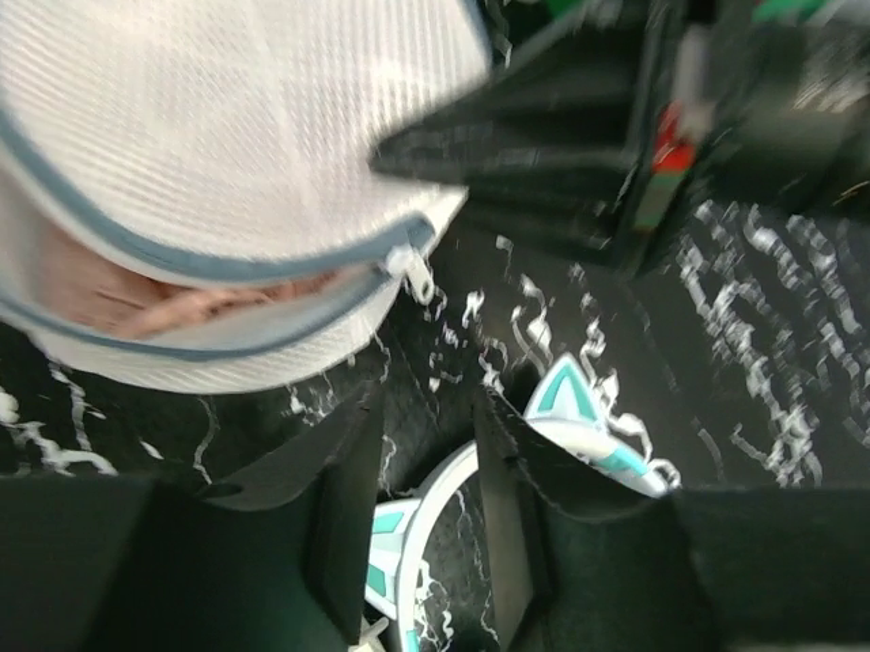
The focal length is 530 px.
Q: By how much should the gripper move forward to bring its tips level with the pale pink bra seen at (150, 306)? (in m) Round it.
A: approx. 0.03 metres
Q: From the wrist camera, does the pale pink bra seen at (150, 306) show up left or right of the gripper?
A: left
